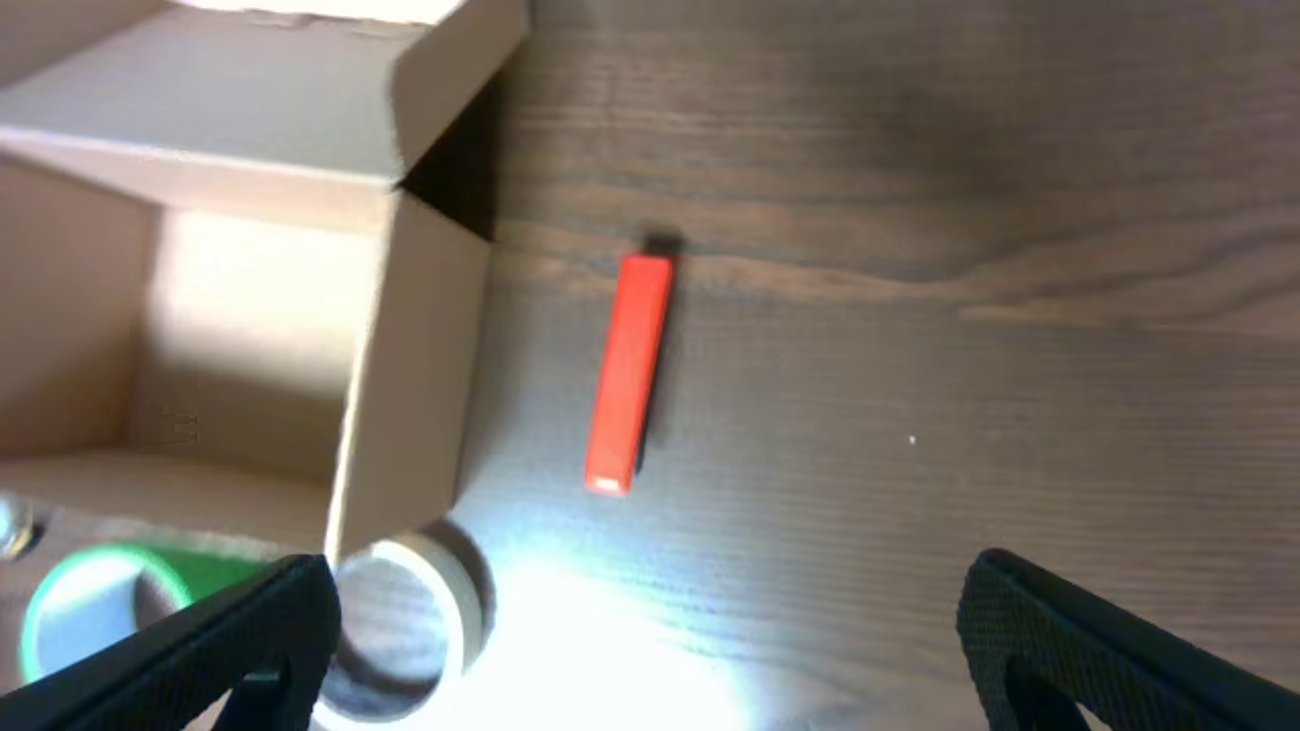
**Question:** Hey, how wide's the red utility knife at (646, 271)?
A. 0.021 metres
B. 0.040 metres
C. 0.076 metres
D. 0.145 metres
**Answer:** A

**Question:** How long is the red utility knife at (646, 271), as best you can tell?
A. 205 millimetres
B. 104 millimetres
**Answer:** B

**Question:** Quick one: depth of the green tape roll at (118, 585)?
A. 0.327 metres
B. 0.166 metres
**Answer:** A

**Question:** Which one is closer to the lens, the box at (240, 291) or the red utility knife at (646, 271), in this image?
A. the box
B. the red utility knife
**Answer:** B

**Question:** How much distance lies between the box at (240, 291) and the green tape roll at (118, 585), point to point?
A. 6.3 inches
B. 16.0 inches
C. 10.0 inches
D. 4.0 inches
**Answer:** A

